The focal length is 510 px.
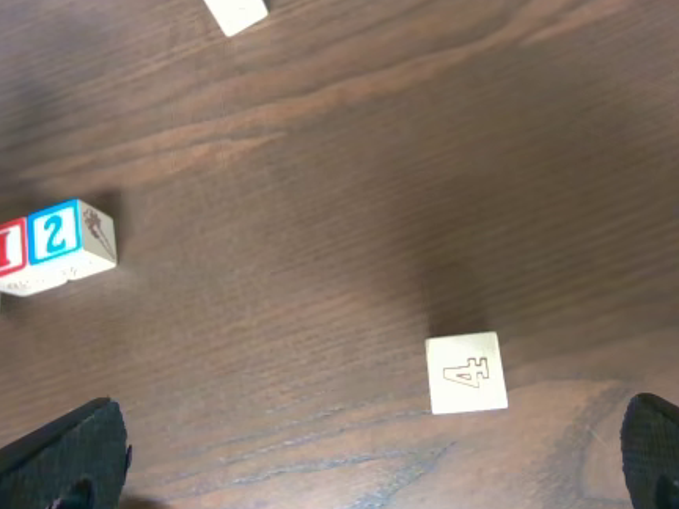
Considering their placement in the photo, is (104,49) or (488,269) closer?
(488,269)

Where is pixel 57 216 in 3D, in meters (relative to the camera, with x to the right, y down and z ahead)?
(-0.144, -0.020, 0.267)

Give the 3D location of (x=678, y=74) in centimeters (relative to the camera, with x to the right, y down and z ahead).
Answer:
(17.4, -9.2, 25.0)

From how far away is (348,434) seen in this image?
23.4 centimetres

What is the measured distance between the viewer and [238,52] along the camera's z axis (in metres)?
0.31

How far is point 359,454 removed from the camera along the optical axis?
0.757 feet

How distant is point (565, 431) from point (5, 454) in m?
0.21

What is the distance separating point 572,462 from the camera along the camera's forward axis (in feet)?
0.69

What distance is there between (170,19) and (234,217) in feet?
0.49

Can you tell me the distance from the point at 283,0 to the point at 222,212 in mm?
142

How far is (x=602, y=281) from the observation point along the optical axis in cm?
22.9

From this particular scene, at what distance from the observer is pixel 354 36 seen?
298 millimetres

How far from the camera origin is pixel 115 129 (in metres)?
0.31

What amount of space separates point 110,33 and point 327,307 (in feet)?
0.78

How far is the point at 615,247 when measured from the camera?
0.23 m

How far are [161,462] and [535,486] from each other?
0.17m

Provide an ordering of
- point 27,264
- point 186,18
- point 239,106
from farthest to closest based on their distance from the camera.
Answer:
1. point 186,18
2. point 239,106
3. point 27,264

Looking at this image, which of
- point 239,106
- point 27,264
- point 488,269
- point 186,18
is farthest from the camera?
point 186,18

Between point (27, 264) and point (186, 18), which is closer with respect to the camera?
point (27, 264)

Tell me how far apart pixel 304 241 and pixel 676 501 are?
8.24 inches

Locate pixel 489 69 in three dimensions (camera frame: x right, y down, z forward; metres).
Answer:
(0.082, -0.101, 0.273)

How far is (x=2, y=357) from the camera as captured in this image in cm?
28.5

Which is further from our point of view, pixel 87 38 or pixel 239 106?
pixel 87 38
